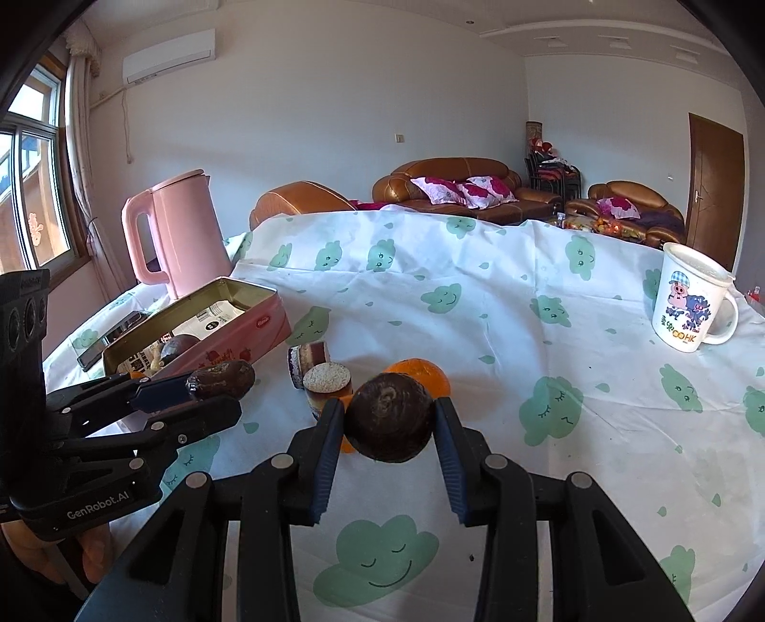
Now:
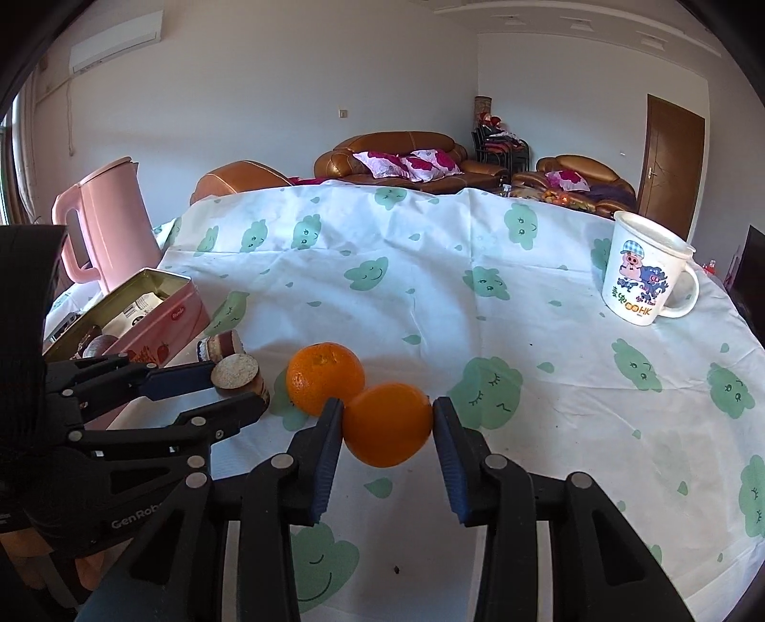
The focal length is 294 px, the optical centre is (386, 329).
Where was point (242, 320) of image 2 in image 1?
[326, 333]
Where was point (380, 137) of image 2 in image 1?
[437, 163]
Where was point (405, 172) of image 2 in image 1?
[462, 198]
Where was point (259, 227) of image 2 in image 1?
[333, 247]
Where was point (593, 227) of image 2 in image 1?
[644, 258]
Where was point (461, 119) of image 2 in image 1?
[513, 145]
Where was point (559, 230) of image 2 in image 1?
[614, 261]
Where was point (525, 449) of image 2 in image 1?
[584, 457]
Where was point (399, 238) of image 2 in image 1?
[470, 266]
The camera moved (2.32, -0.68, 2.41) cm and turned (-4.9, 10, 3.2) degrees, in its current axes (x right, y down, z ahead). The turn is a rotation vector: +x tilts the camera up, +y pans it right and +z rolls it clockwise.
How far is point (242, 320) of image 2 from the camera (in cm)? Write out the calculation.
Match in image 1: (326, 333)
Lens distortion: too large to triangulate
Depth: about 24.9 cm
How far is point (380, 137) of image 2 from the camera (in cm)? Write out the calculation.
Match in image 1: (437, 163)
Lens distortion: too large to triangulate
Depth: about 253.4 cm
